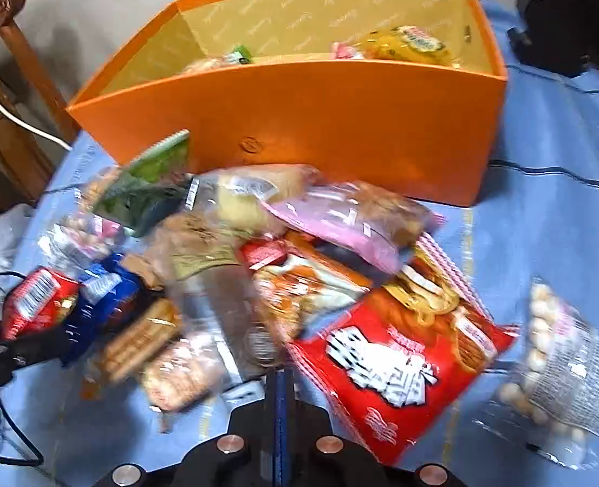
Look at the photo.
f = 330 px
<question>distance the surface at column 5, row 170 and the blue checked tablecloth @ column 548, row 228
Use mm. No need to be exact. Write numbers in words.</question>
<answer>One thousand nineteen millimetres.</answer>
<question>Is the gap between the camera and the surface at column 212, row 60 smaller than 600 millimetres? Reply YES or NO.</question>
<answer>YES.</answer>
<question>What's nearer the camera in this picture, the surface at column 516, row 112 or the blue checked tablecloth @ column 548, row 228?</question>
<answer>The blue checked tablecloth @ column 548, row 228.</answer>
<question>What's the distance between the surface at column 487, row 105 and the surface at column 162, row 234? Use mm. No need to be exact. Write numbers in words.</question>
<answer>Two hundred seventeen millimetres.</answer>
<question>Depth estimate for the surface at column 359, row 459, please. Use mm. No need to be exact. Write numbers in words.</question>
<answer>Sixty-five millimetres.</answer>
<question>Taking depth into account, what's the distance between the surface at column 180, row 379 and the surface at column 359, row 459? Use mm. No need to be exact. Write numbers in words.</question>
<answer>One hundred fifty-nine millimetres.</answer>
